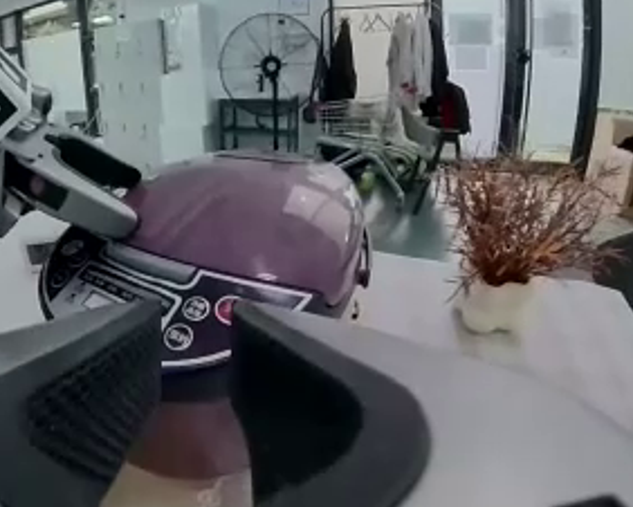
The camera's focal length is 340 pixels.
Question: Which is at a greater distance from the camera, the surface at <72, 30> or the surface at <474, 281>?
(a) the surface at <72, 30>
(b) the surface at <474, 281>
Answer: a

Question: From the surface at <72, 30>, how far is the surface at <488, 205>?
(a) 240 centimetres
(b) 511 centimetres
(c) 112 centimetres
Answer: b

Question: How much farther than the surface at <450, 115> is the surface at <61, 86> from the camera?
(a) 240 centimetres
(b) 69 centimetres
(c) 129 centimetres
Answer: b

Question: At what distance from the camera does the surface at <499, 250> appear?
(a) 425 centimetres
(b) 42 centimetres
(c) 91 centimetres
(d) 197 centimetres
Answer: b

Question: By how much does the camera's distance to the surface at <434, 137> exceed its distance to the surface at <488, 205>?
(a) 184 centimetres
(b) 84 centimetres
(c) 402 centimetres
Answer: a

